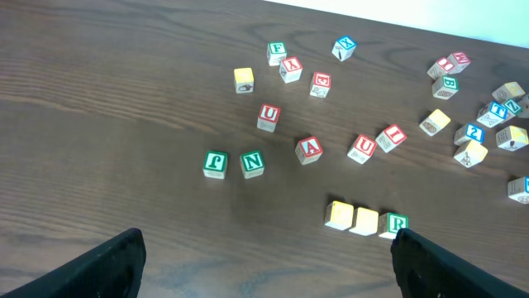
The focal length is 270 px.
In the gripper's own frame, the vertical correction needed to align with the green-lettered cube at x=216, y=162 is 11.4 cm down.
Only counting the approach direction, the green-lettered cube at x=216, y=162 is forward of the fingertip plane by 26.5 cm.
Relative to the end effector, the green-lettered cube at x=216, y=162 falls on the left.
